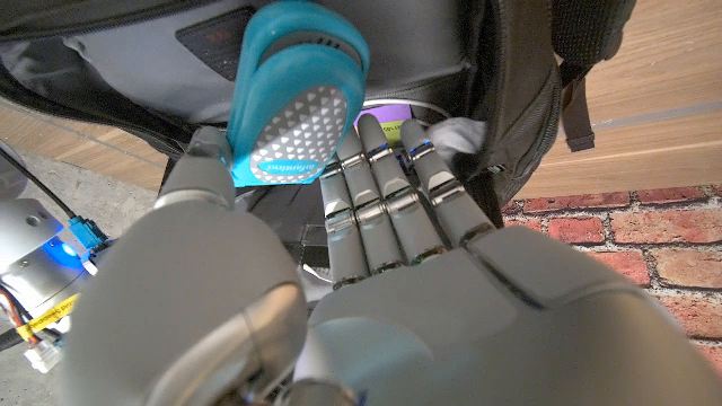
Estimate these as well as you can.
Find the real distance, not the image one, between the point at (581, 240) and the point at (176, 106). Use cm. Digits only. 68.5
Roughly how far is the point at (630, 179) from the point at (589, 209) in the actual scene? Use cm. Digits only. 8.0
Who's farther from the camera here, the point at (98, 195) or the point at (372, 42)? point at (98, 195)
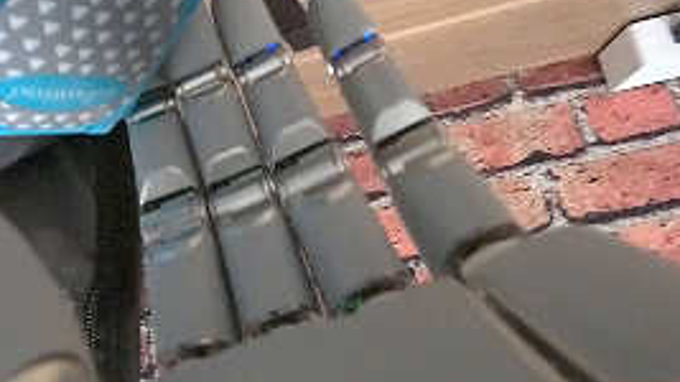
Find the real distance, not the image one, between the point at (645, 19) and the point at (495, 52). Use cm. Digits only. 14.1
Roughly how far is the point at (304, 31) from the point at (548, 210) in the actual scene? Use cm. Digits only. 33.4
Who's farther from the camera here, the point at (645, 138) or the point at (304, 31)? point at (645, 138)
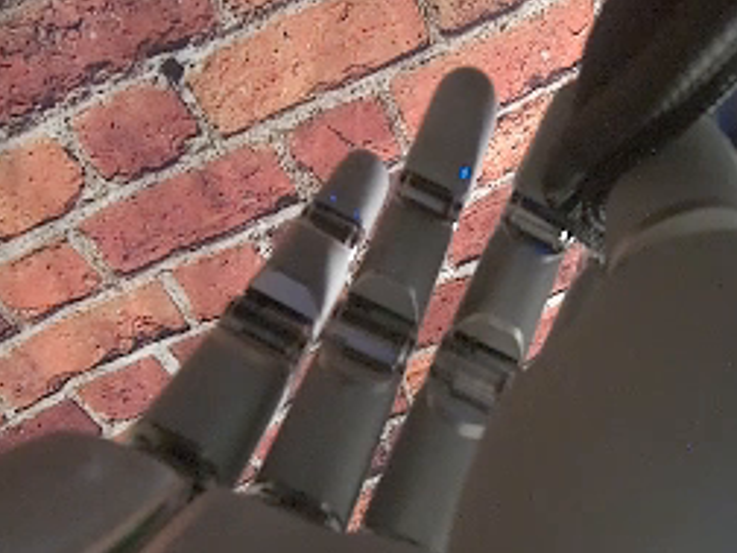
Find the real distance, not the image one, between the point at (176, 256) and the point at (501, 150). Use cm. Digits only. 30.8
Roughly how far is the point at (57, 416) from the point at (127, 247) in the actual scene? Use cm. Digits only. 20.6
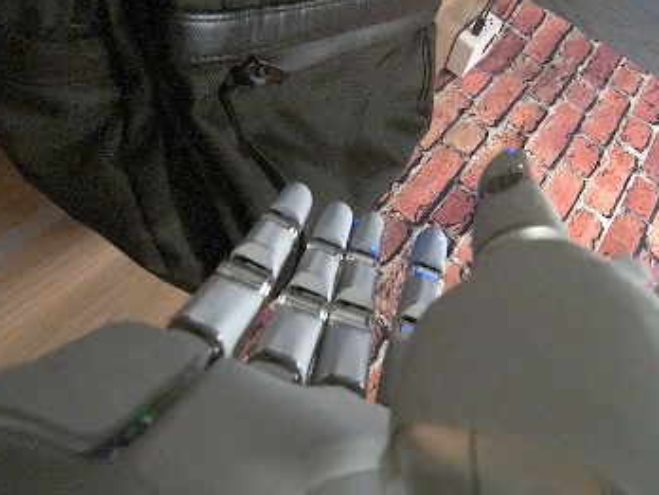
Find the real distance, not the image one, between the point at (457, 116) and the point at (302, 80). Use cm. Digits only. 67.2
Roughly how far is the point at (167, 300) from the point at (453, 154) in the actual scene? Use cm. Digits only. 54.4
